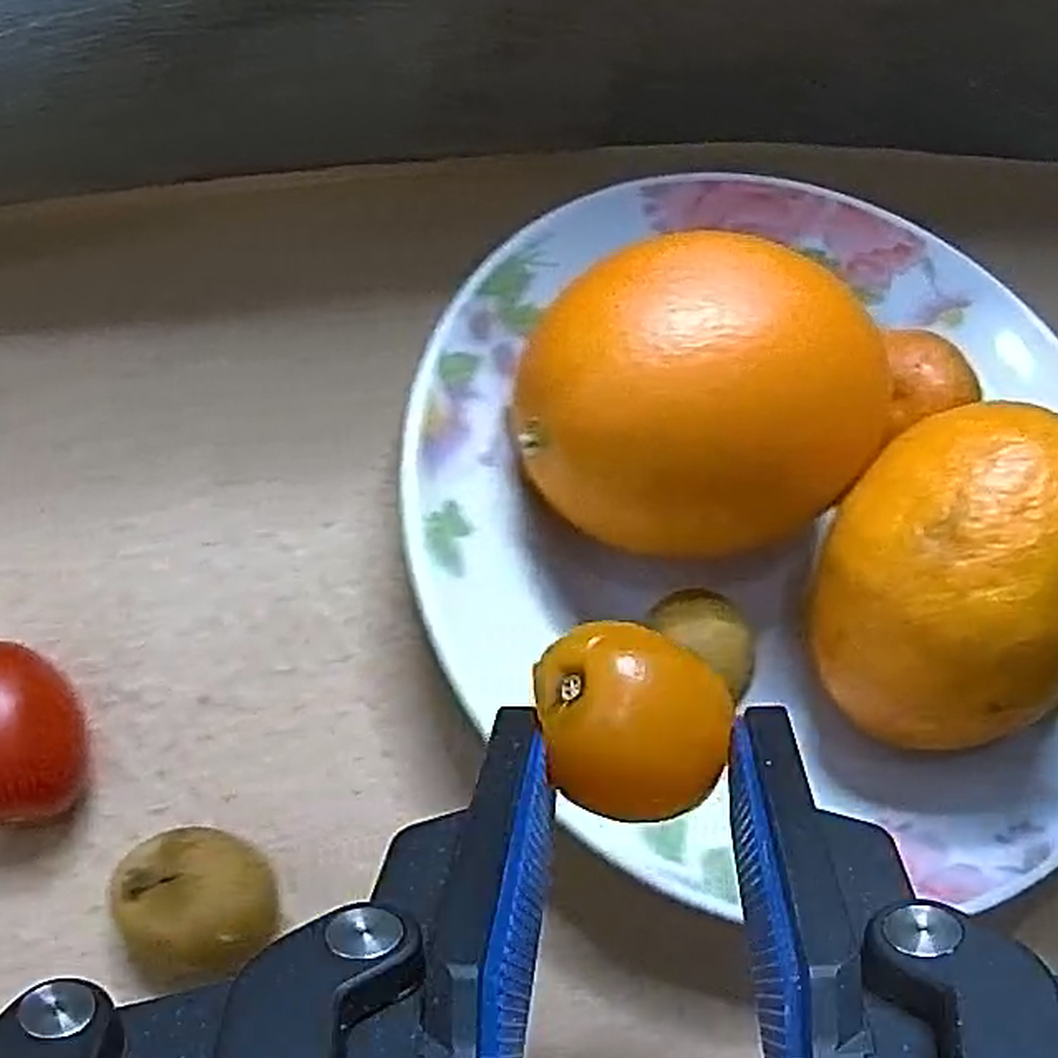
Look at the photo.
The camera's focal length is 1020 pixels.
Pick the red tomato @ (x=5, y=732) as your reference: is the small orange tomato @ (x=634, y=740) to the left or to the right in the frame? Answer: Right
Keeping the red tomato @ (x=5, y=732) where it is, which way must the floral plate @ (x=463, y=435) be moved to reach it, right or left? Answer: Left
Fingers open to 4 centimetres. Is the small orange tomato @ (x=634, y=740) narrow enough for them? (yes/no) Answer: Yes
Is the floral plate @ (x=463, y=435) down or up from the red tomato @ (x=5, y=732), going by the image? Answer: Up
The small mandarin: which way does the floral plate @ (x=463, y=435) have to move to get there, right or left? Answer: Right
Down or up in the picture: which way must the small mandarin go to end up at the small orange tomato @ (x=634, y=740)? Answer: Down
